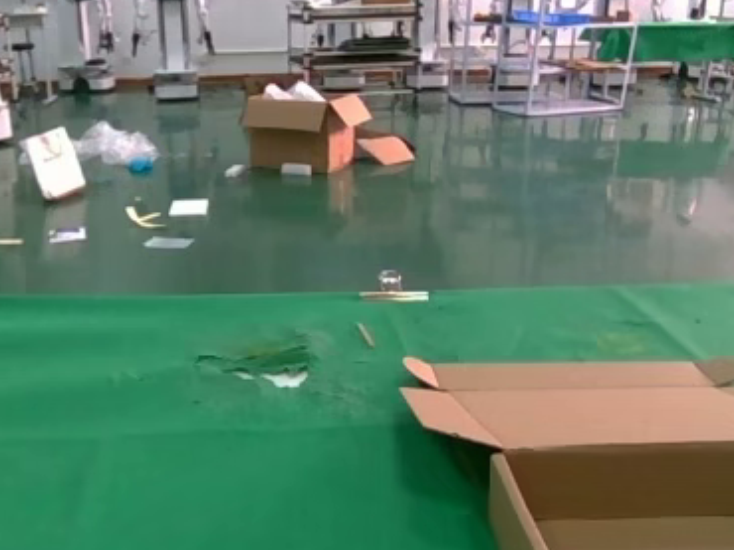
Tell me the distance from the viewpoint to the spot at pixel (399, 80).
about 576.6 cm
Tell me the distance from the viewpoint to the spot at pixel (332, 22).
about 556.1 cm
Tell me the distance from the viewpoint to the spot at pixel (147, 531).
about 45.0 cm
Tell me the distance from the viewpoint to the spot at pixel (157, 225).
about 331.1 cm
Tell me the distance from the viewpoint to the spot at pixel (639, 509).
about 48.4 cm
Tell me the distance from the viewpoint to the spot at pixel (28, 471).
about 49.8 cm
